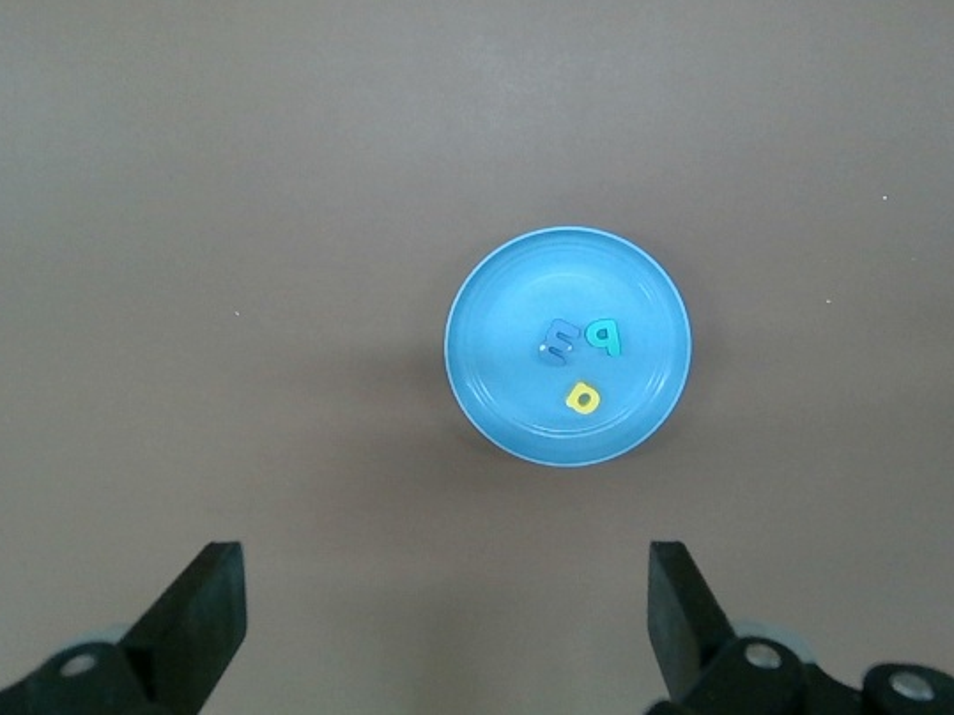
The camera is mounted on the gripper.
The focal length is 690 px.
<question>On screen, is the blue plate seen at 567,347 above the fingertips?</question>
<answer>yes</answer>
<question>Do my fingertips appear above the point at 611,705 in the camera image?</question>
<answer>yes</answer>
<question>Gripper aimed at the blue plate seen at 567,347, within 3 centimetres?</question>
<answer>no</answer>
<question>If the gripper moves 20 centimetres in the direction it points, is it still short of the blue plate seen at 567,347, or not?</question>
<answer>yes</answer>
